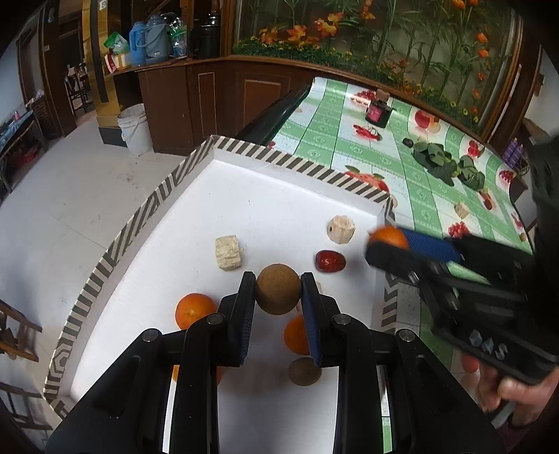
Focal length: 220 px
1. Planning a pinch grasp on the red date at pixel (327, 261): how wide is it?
about 0.019 m
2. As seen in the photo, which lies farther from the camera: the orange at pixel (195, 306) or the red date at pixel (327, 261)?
the red date
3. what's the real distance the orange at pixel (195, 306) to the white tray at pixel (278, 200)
about 0.146 m
